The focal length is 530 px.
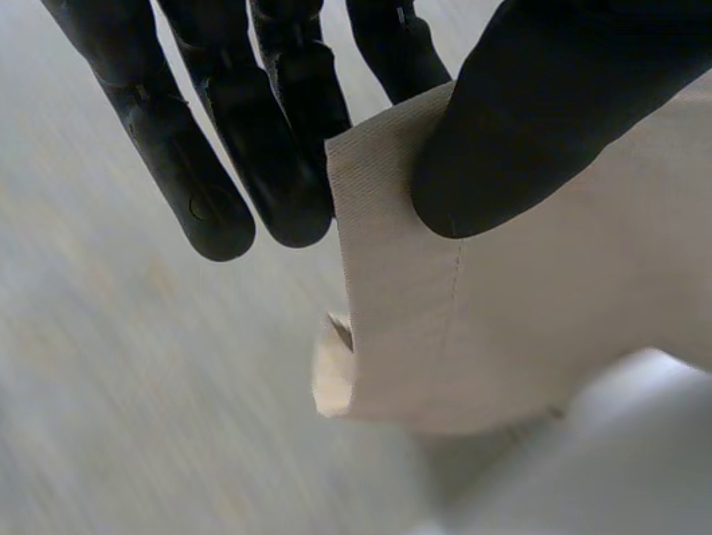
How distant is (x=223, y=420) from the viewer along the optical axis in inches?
22.92

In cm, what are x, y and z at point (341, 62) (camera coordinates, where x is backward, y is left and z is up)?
(-65.5, 1.8, 25.8)

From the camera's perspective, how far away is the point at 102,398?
567mm

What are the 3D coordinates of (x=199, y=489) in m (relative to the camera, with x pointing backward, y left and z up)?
(-0.571, 0.167, -0.238)

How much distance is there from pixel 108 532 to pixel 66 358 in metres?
0.186

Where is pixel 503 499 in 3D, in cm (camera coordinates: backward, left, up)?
(-56.4, -15.7, -24.7)

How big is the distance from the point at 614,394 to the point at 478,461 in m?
0.174

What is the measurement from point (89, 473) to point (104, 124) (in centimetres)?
37.9

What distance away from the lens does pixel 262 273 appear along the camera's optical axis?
60.7 centimetres

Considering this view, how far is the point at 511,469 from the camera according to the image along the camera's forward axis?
0.607 m

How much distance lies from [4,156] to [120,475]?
36.6 centimetres

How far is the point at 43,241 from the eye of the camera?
1.878ft

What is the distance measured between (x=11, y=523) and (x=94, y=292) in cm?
24.4

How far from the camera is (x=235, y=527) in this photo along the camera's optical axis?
22.50 inches

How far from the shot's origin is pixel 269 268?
609mm

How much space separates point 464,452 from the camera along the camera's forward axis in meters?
0.615

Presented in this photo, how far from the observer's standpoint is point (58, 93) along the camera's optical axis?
1.922 ft

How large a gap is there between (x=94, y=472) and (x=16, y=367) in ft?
0.451
